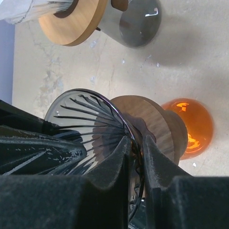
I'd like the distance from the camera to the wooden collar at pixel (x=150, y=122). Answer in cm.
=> Somewhere near 18.4 cm.
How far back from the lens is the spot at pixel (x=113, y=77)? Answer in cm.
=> 39.2 cm or so.
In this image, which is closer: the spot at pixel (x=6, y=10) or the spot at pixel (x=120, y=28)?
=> The spot at pixel (x=6, y=10) is the nearer one.
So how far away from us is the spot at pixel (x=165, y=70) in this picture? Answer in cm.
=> That's 31.9 cm.
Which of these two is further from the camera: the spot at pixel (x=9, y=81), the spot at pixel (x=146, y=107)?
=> The spot at pixel (x=9, y=81) is deeper.
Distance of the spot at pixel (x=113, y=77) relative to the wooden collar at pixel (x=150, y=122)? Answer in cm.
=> That's roughly 22.5 cm.
